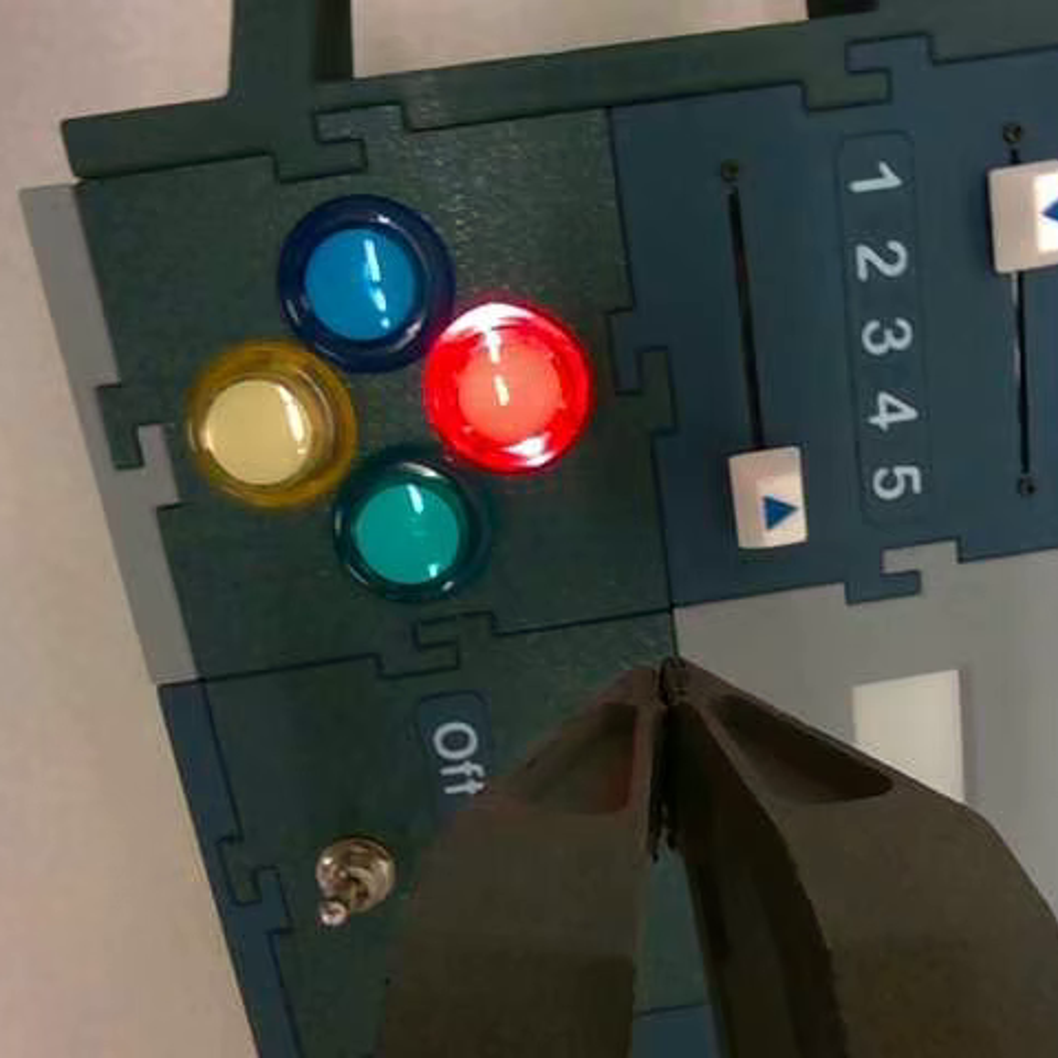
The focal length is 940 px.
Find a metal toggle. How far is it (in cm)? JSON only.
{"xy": [351, 880], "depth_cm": 20.9}
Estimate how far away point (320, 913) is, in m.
0.21
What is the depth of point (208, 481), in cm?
18.7
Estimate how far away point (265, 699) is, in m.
0.20
